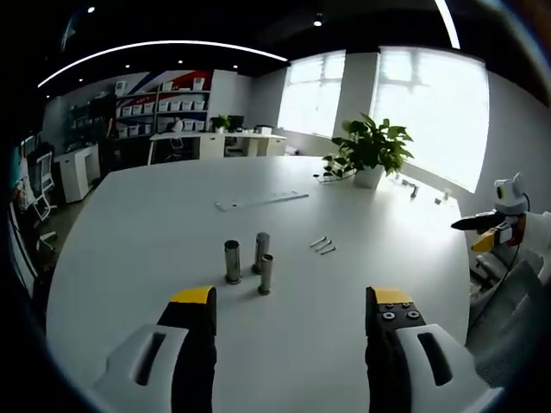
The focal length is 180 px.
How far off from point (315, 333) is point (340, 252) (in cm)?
18.7

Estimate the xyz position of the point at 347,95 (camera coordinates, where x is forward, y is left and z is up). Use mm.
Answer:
(2427, -1154, 1837)

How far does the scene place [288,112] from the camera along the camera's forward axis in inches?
154.37

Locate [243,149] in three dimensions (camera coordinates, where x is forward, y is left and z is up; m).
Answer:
(4.188, 0.771, 1.357)

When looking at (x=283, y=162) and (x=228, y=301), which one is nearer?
(x=228, y=301)

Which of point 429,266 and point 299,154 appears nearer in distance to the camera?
point 429,266

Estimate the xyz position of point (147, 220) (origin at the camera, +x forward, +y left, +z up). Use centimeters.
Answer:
(34.3, 29.6, -3.0)

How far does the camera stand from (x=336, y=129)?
9.112ft

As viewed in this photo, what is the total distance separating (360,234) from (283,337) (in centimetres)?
31.3

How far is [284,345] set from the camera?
0.162 m

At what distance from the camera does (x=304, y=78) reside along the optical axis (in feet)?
10.836

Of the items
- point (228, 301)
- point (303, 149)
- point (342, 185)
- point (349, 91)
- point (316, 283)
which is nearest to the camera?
point (228, 301)

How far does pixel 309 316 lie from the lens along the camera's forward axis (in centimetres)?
20.1

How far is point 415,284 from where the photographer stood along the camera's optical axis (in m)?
0.249

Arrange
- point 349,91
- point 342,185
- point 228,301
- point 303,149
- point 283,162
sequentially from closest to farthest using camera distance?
point 228,301
point 342,185
point 283,162
point 349,91
point 303,149

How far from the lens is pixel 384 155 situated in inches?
27.14

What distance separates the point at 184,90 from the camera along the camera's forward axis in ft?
12.606

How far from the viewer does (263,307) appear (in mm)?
211

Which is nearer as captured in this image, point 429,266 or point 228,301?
point 228,301

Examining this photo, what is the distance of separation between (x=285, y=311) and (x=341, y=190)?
0.592 m

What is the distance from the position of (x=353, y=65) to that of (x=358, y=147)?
268.2cm

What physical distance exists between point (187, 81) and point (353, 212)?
228.34 inches

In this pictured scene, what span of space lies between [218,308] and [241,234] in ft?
0.569
